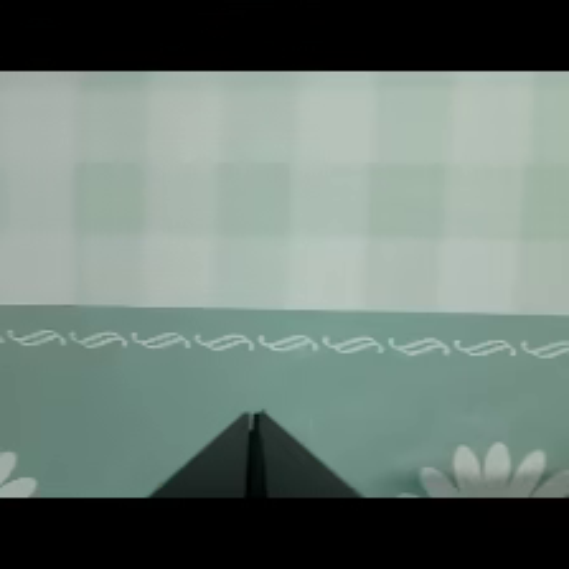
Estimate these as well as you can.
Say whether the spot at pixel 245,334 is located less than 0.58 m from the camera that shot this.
Yes

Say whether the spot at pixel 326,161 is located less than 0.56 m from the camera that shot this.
Yes

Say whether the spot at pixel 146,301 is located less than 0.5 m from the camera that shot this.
Yes

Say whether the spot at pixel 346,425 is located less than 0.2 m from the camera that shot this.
No

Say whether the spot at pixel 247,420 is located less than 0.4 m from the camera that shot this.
Yes

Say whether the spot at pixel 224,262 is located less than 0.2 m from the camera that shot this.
No

